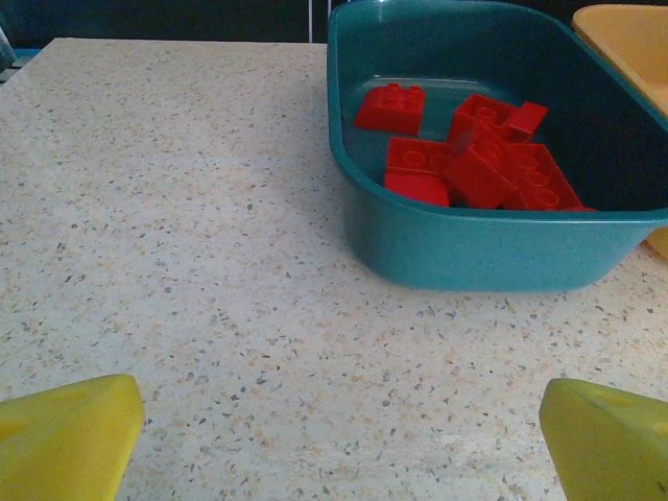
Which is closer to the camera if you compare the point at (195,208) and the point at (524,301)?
point at (524,301)
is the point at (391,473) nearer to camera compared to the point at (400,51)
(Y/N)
Y
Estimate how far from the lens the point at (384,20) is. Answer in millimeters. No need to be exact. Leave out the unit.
308
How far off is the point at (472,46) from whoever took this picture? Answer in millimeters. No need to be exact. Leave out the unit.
322
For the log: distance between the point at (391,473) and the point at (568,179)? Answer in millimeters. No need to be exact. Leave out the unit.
213
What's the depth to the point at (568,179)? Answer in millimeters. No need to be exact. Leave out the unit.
260
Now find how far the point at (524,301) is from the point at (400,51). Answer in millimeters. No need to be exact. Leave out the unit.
226
